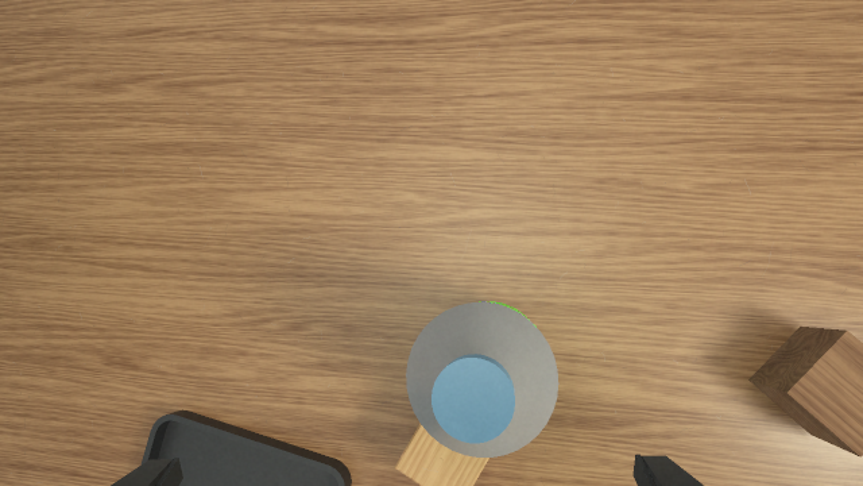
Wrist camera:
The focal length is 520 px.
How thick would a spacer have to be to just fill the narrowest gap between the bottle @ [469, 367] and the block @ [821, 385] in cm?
12.8

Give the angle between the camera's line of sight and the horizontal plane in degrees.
80

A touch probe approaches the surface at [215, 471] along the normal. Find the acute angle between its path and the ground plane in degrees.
90

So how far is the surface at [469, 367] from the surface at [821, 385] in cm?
22.0

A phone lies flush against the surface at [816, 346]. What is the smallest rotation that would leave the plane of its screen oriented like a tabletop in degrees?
90

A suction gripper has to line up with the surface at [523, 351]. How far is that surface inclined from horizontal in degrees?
57

